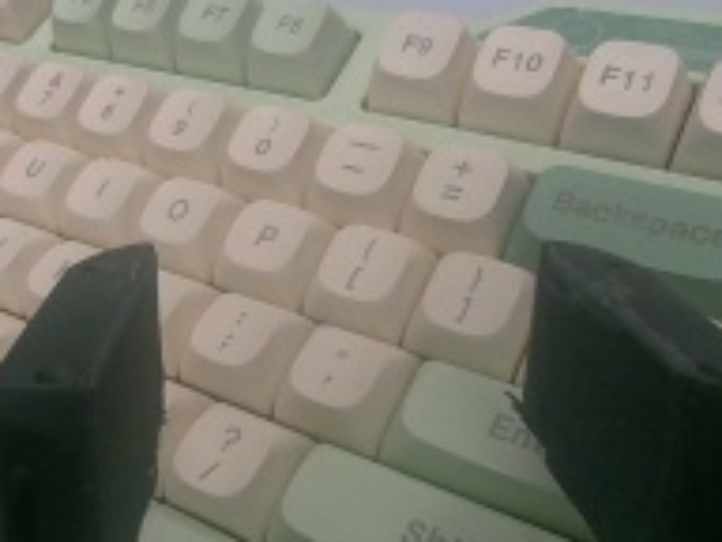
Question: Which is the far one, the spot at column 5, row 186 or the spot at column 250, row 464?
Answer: spot at column 5, row 186

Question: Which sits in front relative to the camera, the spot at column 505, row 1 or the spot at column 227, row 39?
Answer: spot at column 227, row 39

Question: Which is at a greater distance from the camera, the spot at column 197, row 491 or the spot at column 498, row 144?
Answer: spot at column 498, row 144

